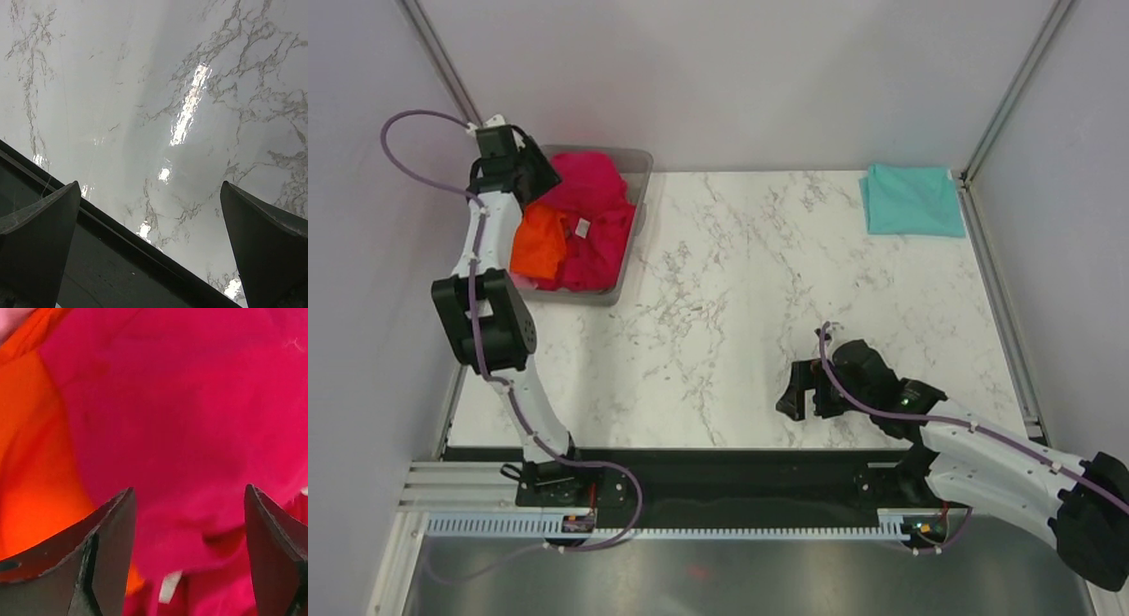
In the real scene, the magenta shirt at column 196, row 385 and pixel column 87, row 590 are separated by 143 mm, point to point.
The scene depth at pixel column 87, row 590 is 85 mm.
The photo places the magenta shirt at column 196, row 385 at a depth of 202 mm.
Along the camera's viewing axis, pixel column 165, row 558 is 206 mm out.
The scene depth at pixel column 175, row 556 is 208 mm.
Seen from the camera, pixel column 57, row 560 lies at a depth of 82 mm.
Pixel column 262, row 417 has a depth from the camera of 210 mm.
